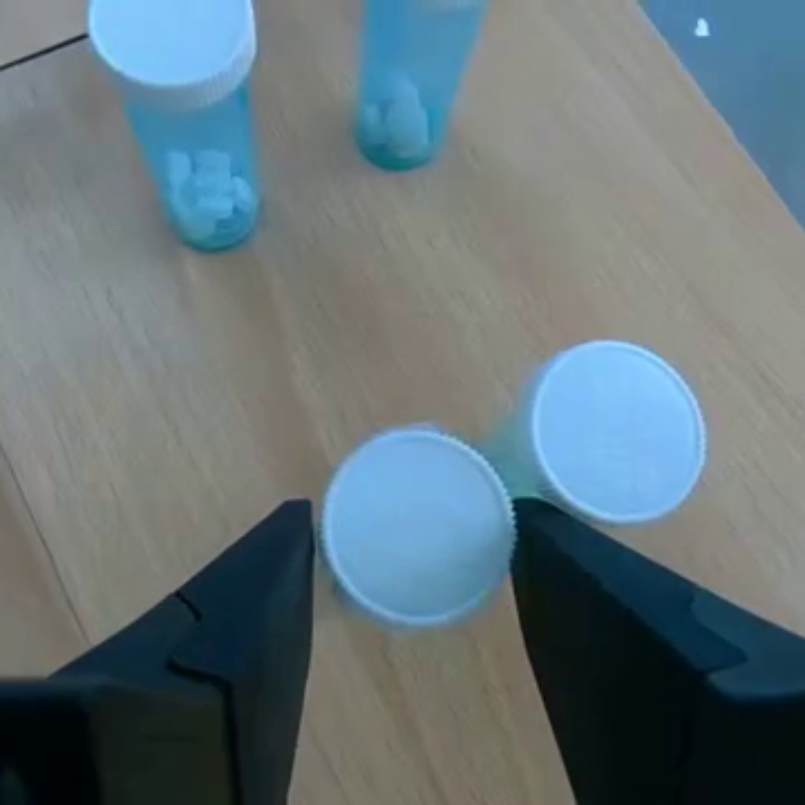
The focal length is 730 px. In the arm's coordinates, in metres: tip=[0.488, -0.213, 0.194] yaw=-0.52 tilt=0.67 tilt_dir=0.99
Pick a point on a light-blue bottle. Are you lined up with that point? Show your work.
Light-blue bottle: at (421, 45)
Where the gripper would land, going straight down: (424, 527)
Offset right in the picture ≈ 0.004 m
Offset up in the picture ≈ 0.101 m
Picture right, in the arm's axes = (cos(yaw), sin(yaw)) = (cos(-0.52), sin(-0.52)) = (0.868, -0.497)
Picture up, in the arm's axes = (-sin(yaw), cos(yaw)) = (0.497, 0.868)
Move = offset right * picture right + offset up * picture up = 0.004 * (0.868, -0.497) + 0.101 * (0.497, 0.868) = (0.054, 0.086) m
Target = tip + move = (0.488, -0.213) + (0.054, 0.086) = (0.542, -0.127) m
Length of the move = sqrt(0.054^2 + 0.086^2) = 0.102 m
Lined up (within 0.02 m)? 0.102 >= 0.02, so no
